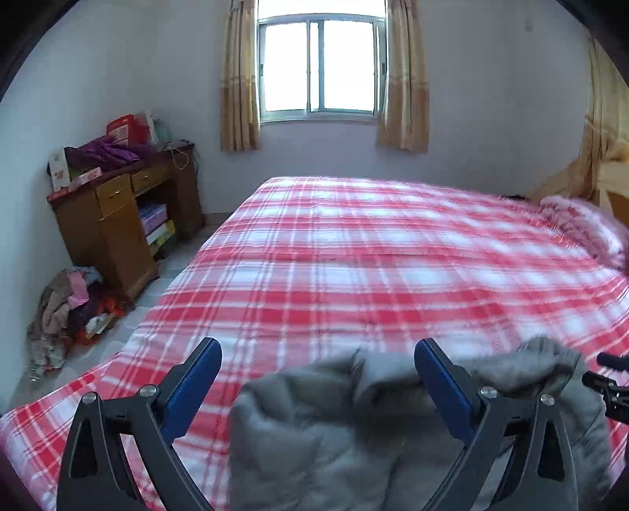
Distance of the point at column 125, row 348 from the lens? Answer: 26.8 cm
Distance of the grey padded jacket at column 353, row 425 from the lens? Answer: 18.1 cm
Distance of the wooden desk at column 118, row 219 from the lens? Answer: 95.7 cm
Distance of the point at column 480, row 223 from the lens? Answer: 67.1 cm
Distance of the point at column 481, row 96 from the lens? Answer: 122.6 cm
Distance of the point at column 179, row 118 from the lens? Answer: 149.9 cm
